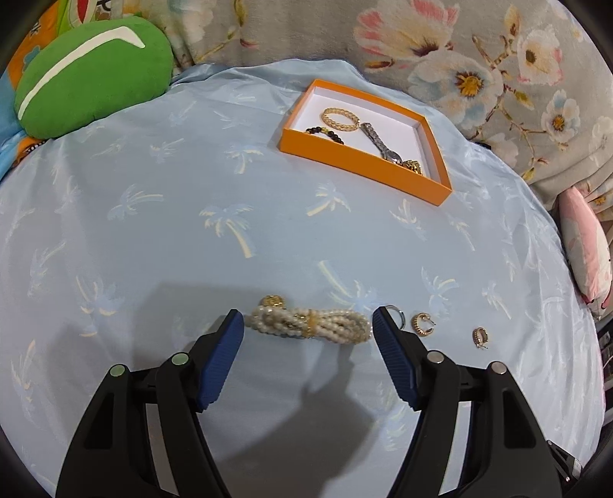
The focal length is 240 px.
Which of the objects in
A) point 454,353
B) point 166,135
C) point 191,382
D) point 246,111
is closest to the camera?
point 191,382

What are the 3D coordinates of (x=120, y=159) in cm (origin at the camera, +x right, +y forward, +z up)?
(-19.7, 17.7, 9.5)

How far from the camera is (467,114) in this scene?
37.9 centimetres

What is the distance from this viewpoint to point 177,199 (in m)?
0.165

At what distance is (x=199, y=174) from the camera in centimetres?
18.8

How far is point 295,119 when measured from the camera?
0.265 metres

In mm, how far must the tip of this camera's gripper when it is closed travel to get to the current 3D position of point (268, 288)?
27

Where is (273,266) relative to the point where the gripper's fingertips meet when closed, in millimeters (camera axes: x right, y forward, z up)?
(-21, 20, 23)

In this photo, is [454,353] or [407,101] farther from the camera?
[407,101]

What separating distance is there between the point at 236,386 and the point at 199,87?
427mm

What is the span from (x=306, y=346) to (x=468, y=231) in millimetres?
246

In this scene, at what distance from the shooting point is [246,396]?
0.098m

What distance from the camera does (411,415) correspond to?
0.105 metres

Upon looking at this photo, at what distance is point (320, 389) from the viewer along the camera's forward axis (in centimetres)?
10.9

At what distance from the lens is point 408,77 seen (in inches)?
13.87

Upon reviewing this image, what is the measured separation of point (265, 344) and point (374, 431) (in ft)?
0.263

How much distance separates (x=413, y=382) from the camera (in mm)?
65

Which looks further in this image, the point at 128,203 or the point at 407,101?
the point at 407,101

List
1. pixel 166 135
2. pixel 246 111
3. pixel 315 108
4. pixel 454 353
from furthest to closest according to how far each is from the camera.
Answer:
pixel 315 108, pixel 246 111, pixel 166 135, pixel 454 353

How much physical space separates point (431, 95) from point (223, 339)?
550 mm

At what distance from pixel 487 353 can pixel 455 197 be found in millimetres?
224

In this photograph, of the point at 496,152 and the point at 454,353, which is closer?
the point at 454,353

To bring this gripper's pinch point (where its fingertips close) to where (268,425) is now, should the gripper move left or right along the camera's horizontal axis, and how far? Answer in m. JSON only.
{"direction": "left", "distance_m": 0.019}

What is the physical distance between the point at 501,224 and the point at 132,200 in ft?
1.579

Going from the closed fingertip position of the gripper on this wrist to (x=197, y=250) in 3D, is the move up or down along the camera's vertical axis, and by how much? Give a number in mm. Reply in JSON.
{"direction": "up", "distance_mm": 34}

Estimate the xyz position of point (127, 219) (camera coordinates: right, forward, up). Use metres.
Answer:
(-0.137, 0.140, 0.023)

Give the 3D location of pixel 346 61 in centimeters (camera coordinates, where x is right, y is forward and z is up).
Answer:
(7.7, 34.7, 36.5)
